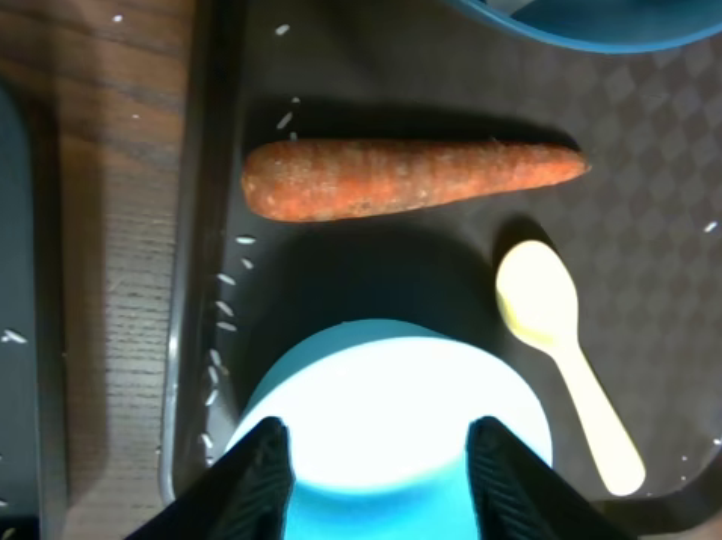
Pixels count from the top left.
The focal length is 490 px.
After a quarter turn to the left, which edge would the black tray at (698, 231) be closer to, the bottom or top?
top
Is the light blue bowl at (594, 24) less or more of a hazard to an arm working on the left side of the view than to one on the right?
less
